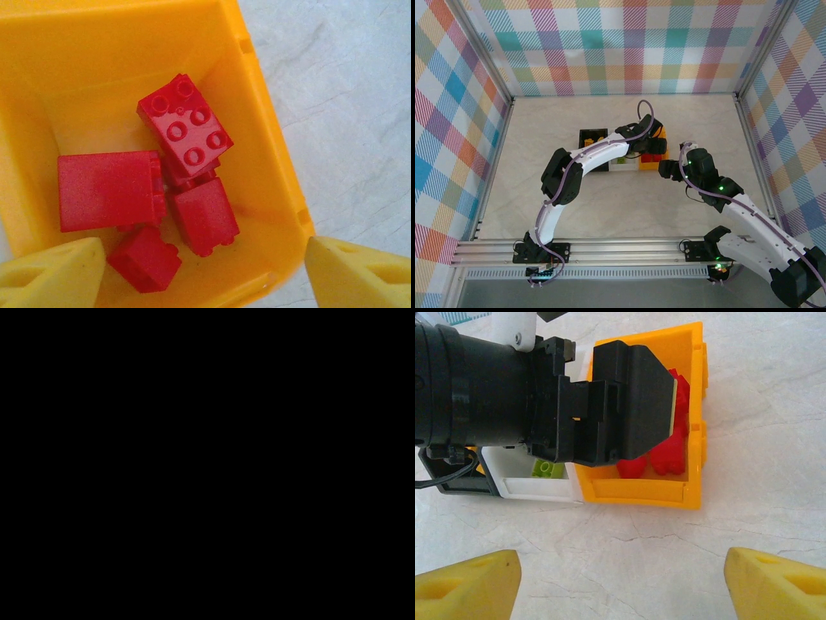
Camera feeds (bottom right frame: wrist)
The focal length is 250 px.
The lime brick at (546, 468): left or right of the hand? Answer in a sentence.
To bring the tool in line with the lime brick at (546, 468), nudge it left.
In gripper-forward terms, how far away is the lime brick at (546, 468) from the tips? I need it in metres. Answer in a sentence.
Ignoring sideways offset, the lime brick at (546, 468) is ahead of the fingertips along the gripper's axis by 0.225 metres.
